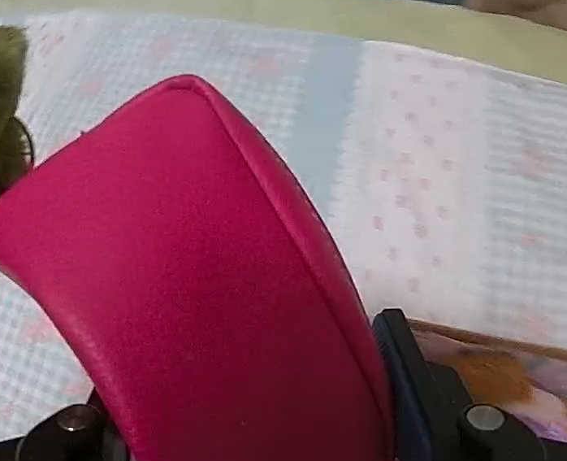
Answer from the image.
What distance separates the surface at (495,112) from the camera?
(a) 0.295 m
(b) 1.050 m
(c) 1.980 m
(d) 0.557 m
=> (d) 0.557 m
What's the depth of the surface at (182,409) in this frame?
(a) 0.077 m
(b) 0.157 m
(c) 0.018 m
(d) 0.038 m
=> (a) 0.077 m
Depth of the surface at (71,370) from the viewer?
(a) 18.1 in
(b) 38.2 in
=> (a) 18.1 in
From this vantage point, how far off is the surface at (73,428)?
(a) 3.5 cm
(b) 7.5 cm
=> (b) 7.5 cm
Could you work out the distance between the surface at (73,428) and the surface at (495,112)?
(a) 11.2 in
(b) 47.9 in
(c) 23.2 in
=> (c) 23.2 in
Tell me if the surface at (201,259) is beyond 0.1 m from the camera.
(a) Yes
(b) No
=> (b) No
